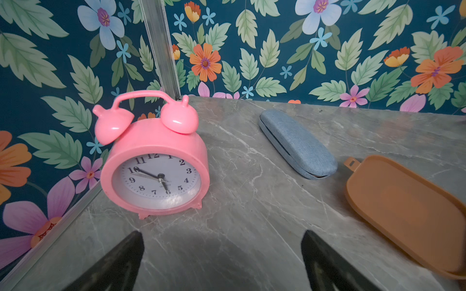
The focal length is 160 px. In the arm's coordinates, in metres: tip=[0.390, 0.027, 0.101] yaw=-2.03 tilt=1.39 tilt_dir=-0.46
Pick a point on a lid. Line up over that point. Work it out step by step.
Lid: pixel (303, 147)
Going straight down, the gripper lands at: (227, 287)
Gap right in the picture ~ 0.117 m
Gap up in the picture ~ 0.149 m
Picture right, in the arm's axes = (cos(yaw), sin(yaw)) = (cos(-2.03), sin(-2.03)) = (-0.443, -0.896)
Picture up, in the arm's axes = (-sin(yaw), cos(yaw)) = (0.896, -0.443)
Move = gap right * picture right + gap up * picture up = 0.117 * (-0.443, -0.896) + 0.149 * (0.896, -0.443) = (0.082, -0.171) m
Target = tip + move = (0.390, 0.027) + (0.082, -0.171) = (0.472, -0.144) m
Length of the move = sqrt(0.082**2 + (-0.171)**2) = 0.190 m
Already lined up (within 0.02 m)? 0.190 >= 0.02, so no
